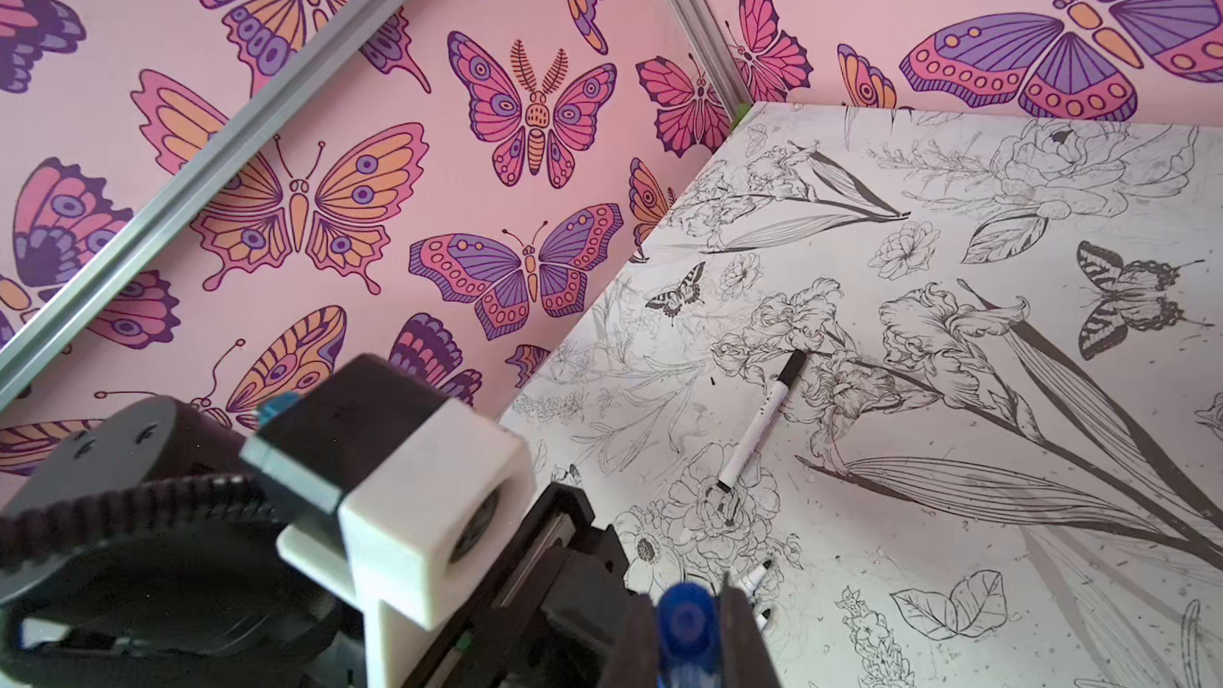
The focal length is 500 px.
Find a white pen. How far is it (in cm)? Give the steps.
Pixel: (787, 378)
Edges: (720, 489), (801, 350)
Size in the image = sqrt((801 - 720)^2 + (489 - 350)^2) = 161 px
Real size: about 13.8 cm
Distance from the camera = focal length * real size / size in the image = 500 * 13.8 / 161 = 42.9 cm
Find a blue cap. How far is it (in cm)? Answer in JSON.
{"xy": [689, 633], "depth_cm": 8.5}
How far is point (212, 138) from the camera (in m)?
0.490
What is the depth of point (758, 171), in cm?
65.2
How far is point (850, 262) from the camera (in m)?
0.491
